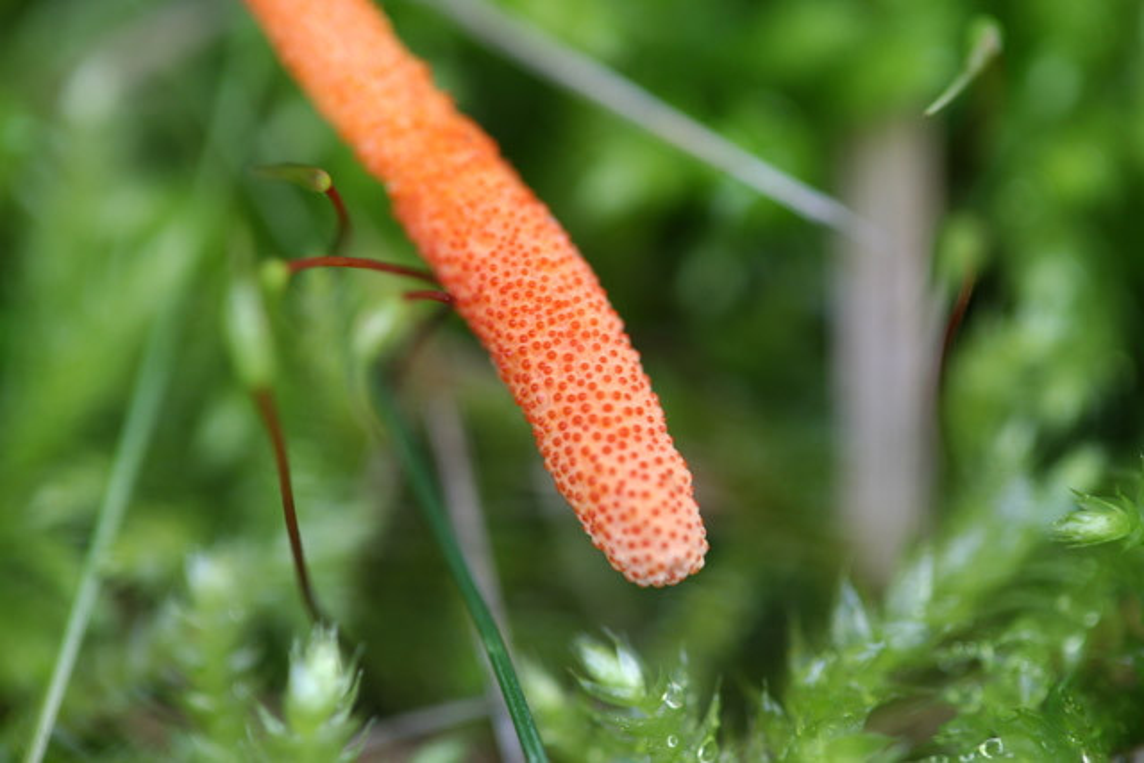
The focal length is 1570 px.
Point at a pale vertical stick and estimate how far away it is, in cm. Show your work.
Location: (889, 342)
Opposite edges: (878, 581), (896, 120)
Apparent span = √((896 - 878)² + (581 - 120)²) = 461 px
Real span ≈ 2.2 cm
Distance = focal length × real span / apparent span = 1570 × 2.2 / 461 = 7.5 cm
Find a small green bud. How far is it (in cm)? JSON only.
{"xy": [317, 683], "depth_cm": 4.9}
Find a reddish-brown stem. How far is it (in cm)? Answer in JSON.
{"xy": [286, 495], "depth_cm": 5.4}
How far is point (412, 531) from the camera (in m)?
0.07
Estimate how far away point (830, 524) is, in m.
0.07
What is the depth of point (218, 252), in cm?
7.5
